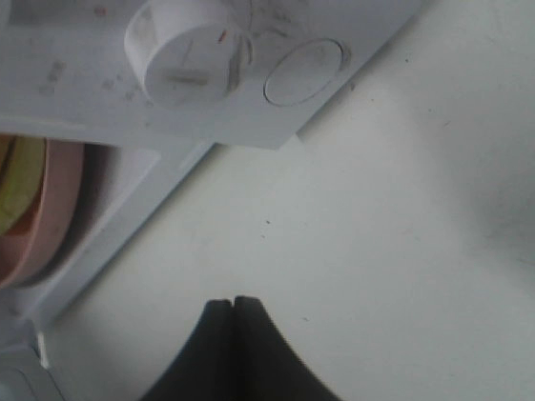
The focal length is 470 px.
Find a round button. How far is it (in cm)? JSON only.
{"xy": [302, 73], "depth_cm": 19.5}
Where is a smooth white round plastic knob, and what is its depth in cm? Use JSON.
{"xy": [188, 47], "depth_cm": 13.7}
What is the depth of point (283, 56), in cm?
18.1
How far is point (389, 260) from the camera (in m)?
0.217
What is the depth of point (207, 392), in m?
0.076
